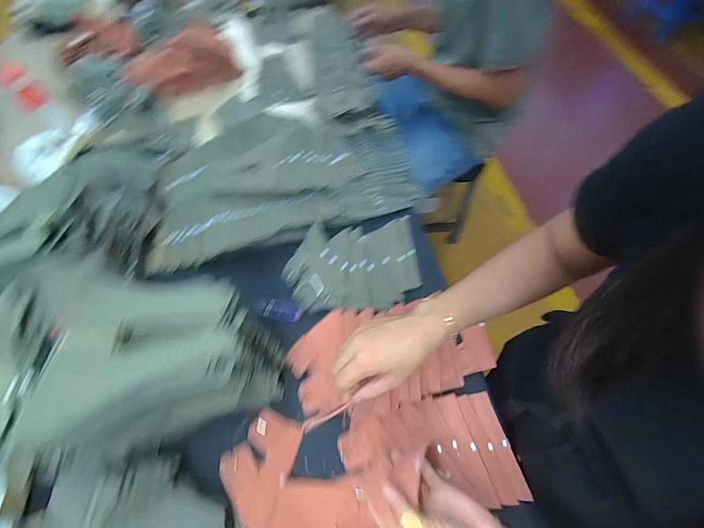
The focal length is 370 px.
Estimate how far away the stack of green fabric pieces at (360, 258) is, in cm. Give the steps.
Endpoints: (282, 269), (419, 269)
Real size ~ 25.2 cm
Size in pixels = 419 - 282 = 137 px
Distance = focal length * real size / size in pixels = 370 * 25.2 / 137 = 68.1 cm
